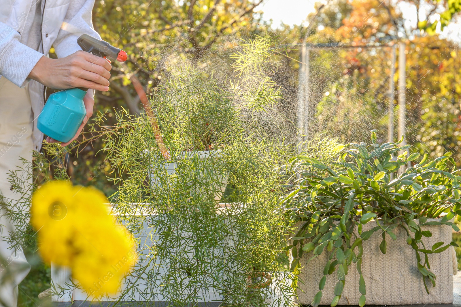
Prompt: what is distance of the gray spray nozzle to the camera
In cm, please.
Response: 85.4 centimeters.

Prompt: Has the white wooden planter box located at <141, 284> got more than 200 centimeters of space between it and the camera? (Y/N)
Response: N.

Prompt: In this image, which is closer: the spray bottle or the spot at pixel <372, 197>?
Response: The spray bottle.

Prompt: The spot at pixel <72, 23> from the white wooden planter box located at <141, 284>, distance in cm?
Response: 59.8 centimeters.

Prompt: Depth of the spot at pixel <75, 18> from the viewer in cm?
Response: 110.4 centimeters.

